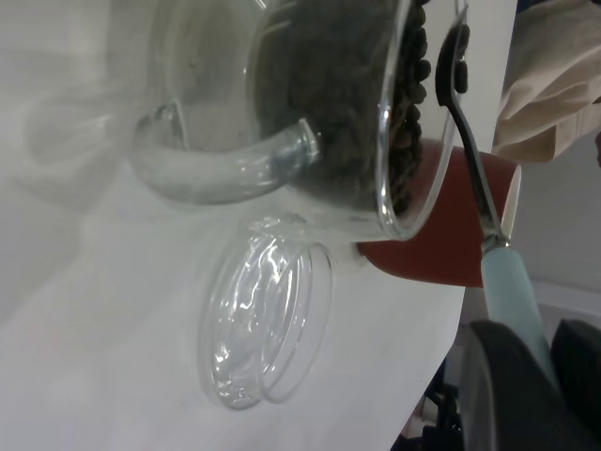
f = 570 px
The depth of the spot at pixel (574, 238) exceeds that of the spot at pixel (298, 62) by 134.7 centimeters.
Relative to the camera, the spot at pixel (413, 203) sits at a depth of 19.3 centimeters.
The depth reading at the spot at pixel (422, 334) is 68.0 centimeters.
